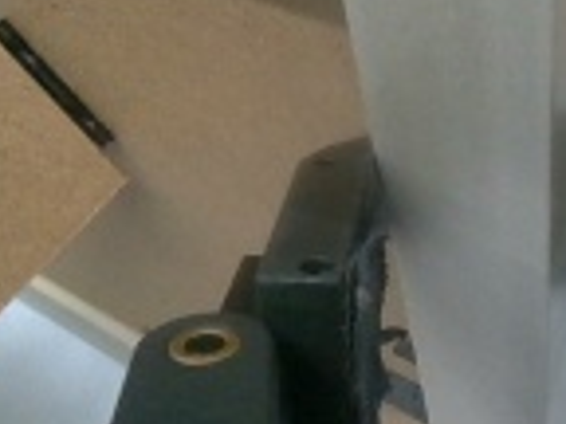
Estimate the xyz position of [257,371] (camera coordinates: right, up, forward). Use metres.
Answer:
(-0.002, -0.012, 0.066)

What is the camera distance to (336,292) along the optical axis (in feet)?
0.234

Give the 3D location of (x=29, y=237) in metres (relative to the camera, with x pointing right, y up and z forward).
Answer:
(-0.049, -0.005, 0.180)

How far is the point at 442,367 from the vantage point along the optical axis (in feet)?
0.423

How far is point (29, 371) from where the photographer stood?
280 millimetres

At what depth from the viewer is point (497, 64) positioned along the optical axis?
73 millimetres

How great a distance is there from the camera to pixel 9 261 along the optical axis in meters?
0.179

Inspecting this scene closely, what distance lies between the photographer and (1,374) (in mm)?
281

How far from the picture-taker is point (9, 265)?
179mm

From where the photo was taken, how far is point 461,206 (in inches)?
3.53

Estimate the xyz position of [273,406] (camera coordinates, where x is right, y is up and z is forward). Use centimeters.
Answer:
(0.0, -1.4, 6.3)

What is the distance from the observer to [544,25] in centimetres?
6.8
